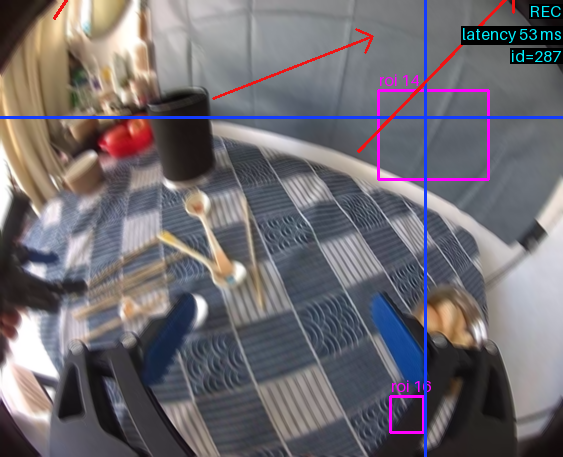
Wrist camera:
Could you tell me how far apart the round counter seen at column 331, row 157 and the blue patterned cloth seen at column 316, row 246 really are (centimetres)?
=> 25.0 centimetres
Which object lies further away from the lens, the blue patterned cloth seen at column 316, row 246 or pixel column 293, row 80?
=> pixel column 293, row 80
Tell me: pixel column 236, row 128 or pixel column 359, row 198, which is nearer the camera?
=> pixel column 359, row 198
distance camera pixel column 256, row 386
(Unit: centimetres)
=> 19.0 centimetres
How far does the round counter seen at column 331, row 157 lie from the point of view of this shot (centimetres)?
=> 45.9 centimetres
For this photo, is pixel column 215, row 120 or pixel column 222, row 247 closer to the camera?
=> pixel column 222, row 247
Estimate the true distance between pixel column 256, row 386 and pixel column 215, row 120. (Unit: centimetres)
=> 61.3 centimetres
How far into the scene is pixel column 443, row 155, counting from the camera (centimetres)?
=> 33.0 centimetres
